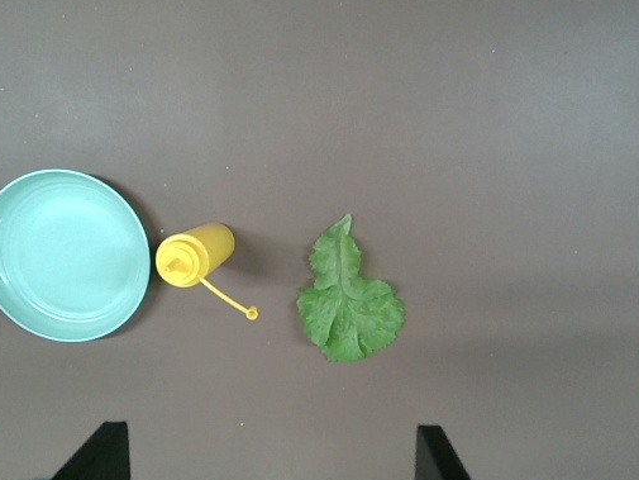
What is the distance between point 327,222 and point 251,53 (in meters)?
0.20

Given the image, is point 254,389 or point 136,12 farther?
point 254,389

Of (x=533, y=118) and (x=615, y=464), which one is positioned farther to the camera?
(x=615, y=464)

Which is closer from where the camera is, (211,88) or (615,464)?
(211,88)

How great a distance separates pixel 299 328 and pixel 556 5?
45.0cm

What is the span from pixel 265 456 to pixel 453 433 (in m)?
0.23

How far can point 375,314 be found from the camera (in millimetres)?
565

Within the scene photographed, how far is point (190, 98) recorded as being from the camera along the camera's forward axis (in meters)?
0.54

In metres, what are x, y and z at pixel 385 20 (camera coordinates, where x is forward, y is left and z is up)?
(0.531, -0.070, 0.234)

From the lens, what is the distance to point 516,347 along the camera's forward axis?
57.7 centimetres

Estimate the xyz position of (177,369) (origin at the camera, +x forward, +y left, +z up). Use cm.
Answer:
(58.5, 17.2, -15.7)

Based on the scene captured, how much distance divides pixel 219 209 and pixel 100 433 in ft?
1.43

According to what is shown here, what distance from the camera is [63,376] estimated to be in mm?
588

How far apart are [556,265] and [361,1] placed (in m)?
0.36

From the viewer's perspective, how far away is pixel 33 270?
1.844 ft

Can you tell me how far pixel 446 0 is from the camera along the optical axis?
0.53 metres

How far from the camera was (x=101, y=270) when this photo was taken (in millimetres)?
563

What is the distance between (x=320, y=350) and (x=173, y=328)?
0.582 ft

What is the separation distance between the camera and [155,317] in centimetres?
57.7

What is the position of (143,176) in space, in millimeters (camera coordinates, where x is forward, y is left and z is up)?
(555, 200, 72)

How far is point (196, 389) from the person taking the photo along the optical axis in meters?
0.59
